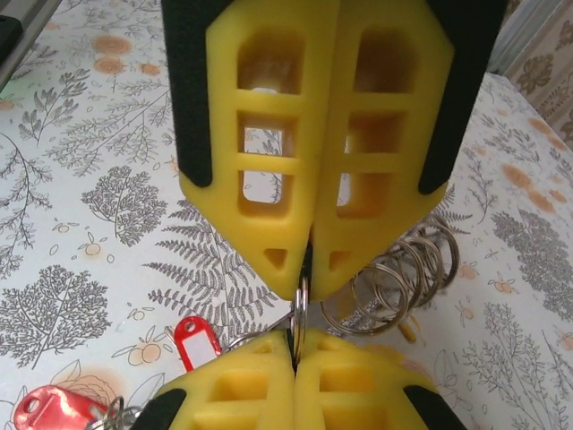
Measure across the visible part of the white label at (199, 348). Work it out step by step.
Actual span ≈ 1.5 cm
Edges: (187, 355), (211, 343)
Span in the image = √((211 - 187)² + (355 - 343)²) = 27 px
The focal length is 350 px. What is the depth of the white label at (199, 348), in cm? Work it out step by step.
Distance from the camera = focal length · actual span / span in the image = 350 · 1.5 / 27 = 19.4 cm
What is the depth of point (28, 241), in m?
0.222
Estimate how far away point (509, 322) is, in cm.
28.3
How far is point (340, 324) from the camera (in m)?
0.238
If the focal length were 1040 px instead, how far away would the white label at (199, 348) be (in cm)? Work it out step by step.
Distance from the camera = focal length · actual span / span in the image = 1040 · 1.5 / 27 = 57.8 cm
